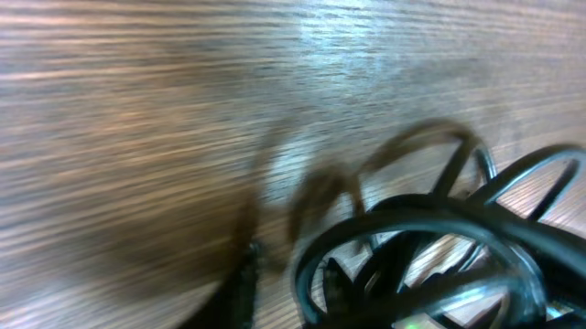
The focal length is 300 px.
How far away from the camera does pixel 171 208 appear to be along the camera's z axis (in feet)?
0.24

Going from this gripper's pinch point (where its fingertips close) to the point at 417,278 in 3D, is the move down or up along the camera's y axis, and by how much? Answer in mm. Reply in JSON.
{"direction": "down", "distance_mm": 33}

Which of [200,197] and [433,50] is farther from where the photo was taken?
[433,50]

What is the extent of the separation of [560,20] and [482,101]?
0.06m

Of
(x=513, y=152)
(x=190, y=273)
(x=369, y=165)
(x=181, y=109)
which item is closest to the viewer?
(x=181, y=109)

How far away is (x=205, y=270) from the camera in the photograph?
0.293 feet

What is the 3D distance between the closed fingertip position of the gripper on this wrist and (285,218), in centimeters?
1.6

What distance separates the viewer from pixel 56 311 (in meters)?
0.07

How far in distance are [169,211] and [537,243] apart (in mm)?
100

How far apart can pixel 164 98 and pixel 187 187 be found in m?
0.02

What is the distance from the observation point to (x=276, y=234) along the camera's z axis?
99mm

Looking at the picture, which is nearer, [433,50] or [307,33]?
[307,33]

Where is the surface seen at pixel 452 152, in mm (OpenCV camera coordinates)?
(74, -6, 138)

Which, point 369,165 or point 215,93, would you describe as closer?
point 215,93

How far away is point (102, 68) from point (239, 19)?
0.03 meters

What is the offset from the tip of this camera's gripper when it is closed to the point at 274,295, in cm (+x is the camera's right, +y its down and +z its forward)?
(-0.6, 1.6, 1.8)

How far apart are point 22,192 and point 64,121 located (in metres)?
0.02

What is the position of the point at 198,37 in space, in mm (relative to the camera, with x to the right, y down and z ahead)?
(-20, -26, 61)

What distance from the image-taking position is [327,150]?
0.09 m

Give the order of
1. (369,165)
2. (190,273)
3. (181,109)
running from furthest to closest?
1. (369,165)
2. (190,273)
3. (181,109)

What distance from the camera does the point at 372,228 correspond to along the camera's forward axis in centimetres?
9.8

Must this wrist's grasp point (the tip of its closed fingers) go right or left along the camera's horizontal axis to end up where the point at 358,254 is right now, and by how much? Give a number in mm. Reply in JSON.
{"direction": "right", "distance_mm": 29}

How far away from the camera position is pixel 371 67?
0.291ft

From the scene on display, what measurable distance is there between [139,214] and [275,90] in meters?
0.04

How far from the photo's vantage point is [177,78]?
6.2 cm

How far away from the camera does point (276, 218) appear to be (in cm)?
9.6

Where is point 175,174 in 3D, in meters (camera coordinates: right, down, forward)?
(-0.028, 0.002, 0.071)
